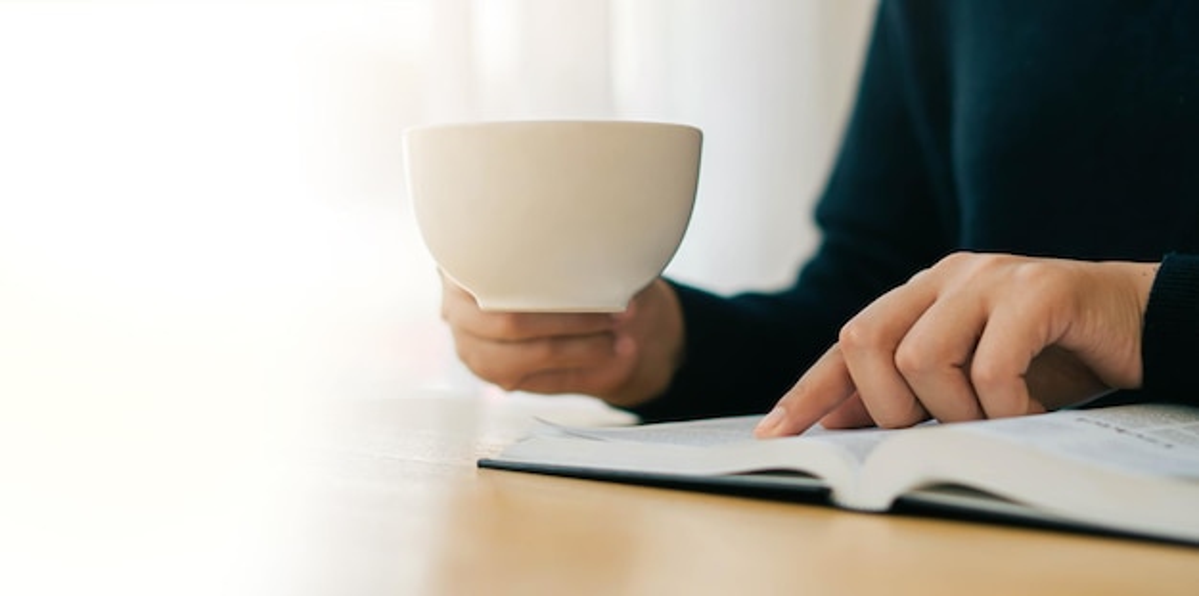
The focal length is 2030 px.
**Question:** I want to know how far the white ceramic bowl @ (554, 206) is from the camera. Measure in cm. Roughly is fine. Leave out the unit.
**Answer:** 77

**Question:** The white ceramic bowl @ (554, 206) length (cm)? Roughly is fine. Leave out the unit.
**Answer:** 11

